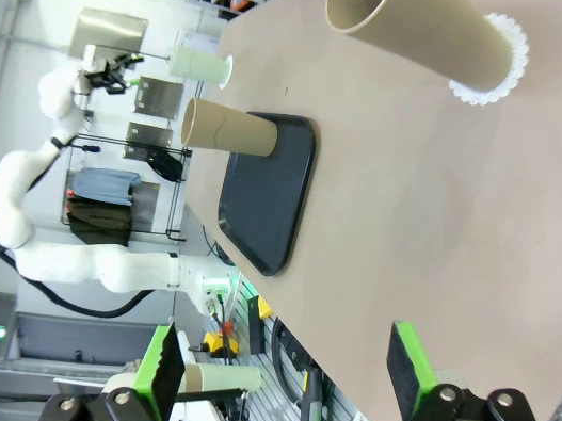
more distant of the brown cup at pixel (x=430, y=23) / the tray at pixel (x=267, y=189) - the tray
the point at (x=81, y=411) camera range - 8.6 centimeters
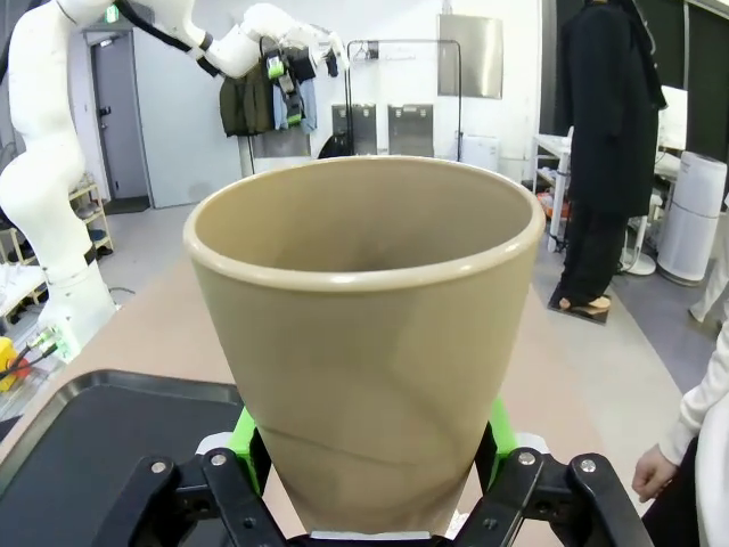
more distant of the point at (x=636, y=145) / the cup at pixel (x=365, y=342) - the point at (x=636, y=145)
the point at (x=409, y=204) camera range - 12.4 centimeters
